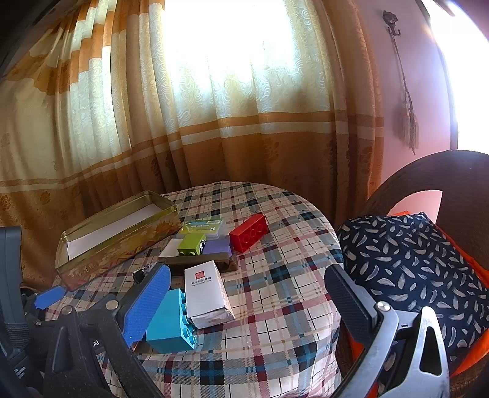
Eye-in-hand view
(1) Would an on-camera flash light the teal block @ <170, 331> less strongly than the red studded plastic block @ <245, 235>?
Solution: no
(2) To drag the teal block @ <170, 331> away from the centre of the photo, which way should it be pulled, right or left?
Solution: left
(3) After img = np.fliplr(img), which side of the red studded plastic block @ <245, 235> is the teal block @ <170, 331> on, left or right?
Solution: right
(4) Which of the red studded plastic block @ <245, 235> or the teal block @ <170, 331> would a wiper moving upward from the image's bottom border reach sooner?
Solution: the teal block
